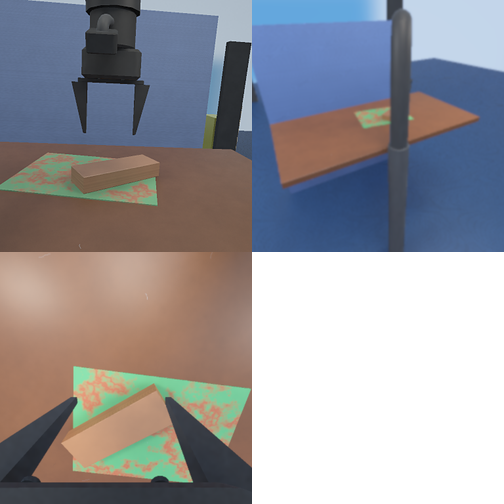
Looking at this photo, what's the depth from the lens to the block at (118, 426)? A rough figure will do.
23 cm.

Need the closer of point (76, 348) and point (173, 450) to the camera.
Point (76, 348).

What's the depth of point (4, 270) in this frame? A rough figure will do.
21 cm.

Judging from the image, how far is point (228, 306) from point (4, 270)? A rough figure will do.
30 cm.

